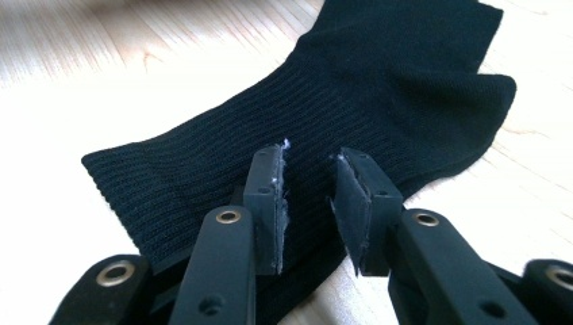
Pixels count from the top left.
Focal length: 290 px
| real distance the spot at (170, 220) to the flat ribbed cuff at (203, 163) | 2.3 centimeters |
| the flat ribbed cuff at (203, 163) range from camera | 10.4 centimeters |
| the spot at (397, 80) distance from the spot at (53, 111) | 15.9 centimeters |
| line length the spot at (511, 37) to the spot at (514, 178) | 10.2 centimeters |
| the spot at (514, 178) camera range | 12.4 centimeters |
